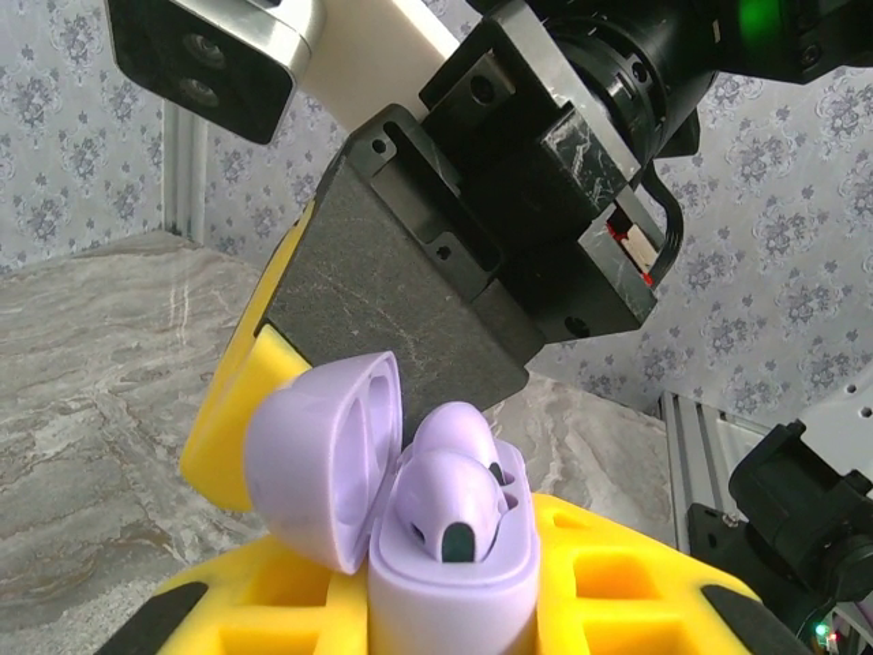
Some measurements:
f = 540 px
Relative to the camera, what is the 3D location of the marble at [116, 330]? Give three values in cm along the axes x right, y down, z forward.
(-32.0, 0.3, 51.9)
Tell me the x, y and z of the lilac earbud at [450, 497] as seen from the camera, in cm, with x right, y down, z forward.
(0.1, 1.9, 6.0)
